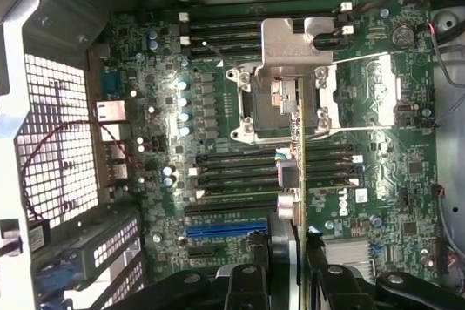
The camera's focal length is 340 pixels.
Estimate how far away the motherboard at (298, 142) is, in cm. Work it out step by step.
Physical span ≈ 30.2 cm
Opposite edges: (108, 150), (435, 137)
Span in pixels = √((435 − 108)² + (150 − 137)²) = 327 px
Distance = focal length × physical span / span in pixels = 340 × 30.2 / 327 = 31.4 cm
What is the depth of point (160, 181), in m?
0.32
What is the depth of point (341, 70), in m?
0.32
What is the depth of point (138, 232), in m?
0.32
